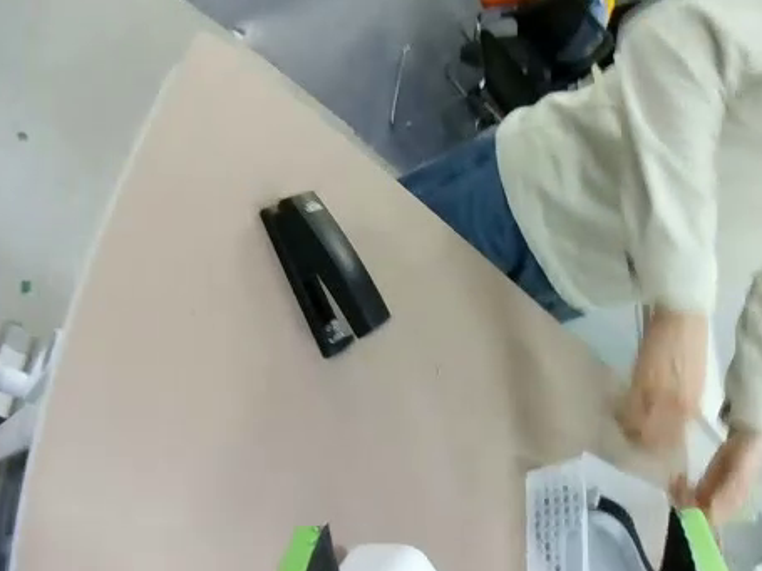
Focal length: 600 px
Question: Suppose a robot must pull the white basket located at [560, 489], not push it, so it lines up with the image centre. Which side of the white basket located at [560, 489] should the gripper hold, right or left? Return JSON.
Answer: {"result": "left"}

Question: Would tapping the white basket located at [560, 489] from the right move it closer to the middle of the image? Return JSON.
Answer: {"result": "yes"}

